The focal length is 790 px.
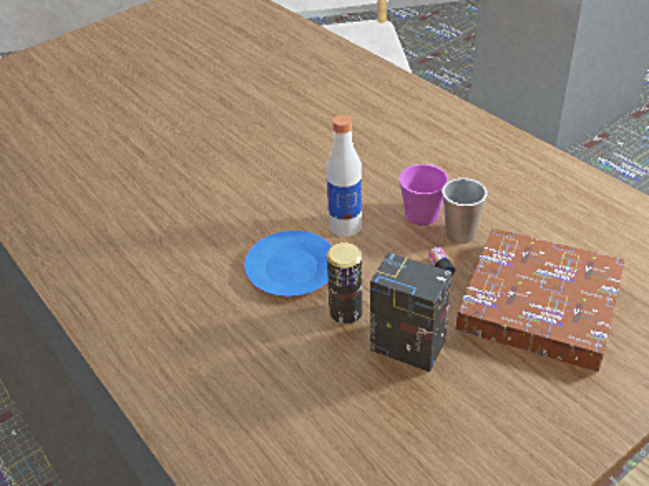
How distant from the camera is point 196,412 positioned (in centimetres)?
115.1

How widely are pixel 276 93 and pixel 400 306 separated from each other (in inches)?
31.74

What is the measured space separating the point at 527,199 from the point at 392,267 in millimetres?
442

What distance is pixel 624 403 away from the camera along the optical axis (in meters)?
1.145

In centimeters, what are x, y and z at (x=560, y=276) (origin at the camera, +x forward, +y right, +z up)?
(126.9, 36.6, -5.1)

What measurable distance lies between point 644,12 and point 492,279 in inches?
65.69

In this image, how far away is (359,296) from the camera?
1231mm

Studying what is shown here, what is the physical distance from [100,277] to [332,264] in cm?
44.6

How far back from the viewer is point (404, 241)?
4.595 feet

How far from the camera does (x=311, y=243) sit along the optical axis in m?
1.389

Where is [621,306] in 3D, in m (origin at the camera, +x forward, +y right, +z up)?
(1.276, 0.459, -0.097)

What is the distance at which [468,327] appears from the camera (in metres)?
1.234

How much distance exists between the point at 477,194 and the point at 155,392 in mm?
630

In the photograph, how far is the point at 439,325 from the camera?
1.156 m

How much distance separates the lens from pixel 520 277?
49.98 inches

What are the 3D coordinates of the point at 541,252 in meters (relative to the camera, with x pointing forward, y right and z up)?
(1.308, 0.349, -0.015)

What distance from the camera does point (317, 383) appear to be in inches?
46.55

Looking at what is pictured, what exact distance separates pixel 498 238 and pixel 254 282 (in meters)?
0.412
